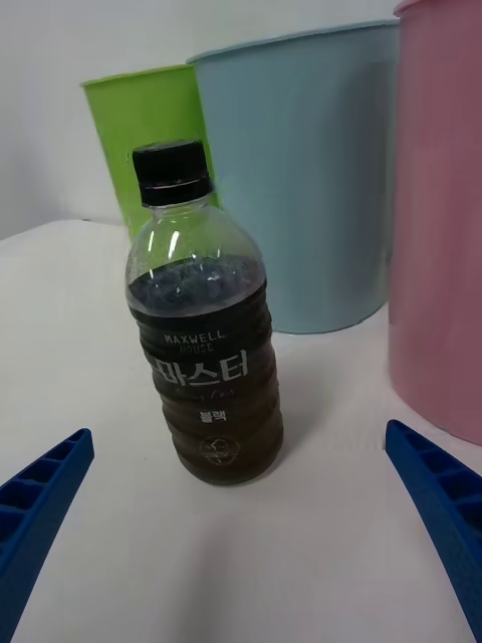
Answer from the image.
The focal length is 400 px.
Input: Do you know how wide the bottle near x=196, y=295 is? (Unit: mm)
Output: 60mm
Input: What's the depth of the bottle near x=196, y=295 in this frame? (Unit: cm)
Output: 16.6cm
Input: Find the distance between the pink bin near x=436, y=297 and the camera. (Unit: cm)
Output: 21.3cm
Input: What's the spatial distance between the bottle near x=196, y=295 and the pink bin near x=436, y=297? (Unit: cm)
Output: 13.3cm
